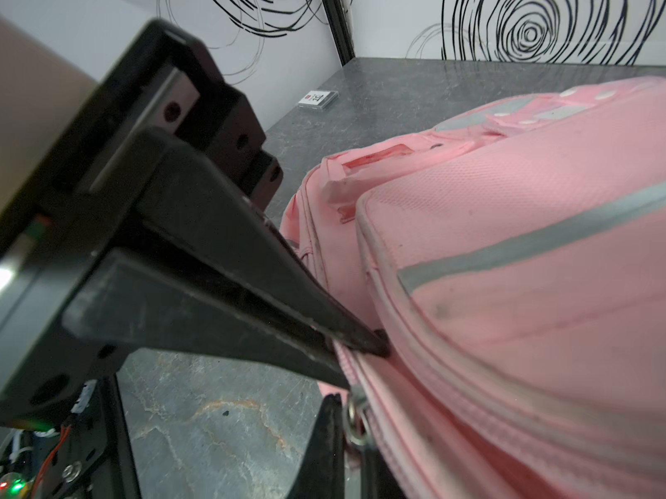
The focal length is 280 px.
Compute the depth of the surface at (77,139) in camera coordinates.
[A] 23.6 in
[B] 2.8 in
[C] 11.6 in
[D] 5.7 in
[B]
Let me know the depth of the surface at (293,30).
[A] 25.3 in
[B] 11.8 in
[A]
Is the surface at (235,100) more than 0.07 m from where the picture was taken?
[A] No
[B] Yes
[B]
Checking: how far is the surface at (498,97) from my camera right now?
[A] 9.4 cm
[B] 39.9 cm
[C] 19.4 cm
[B]
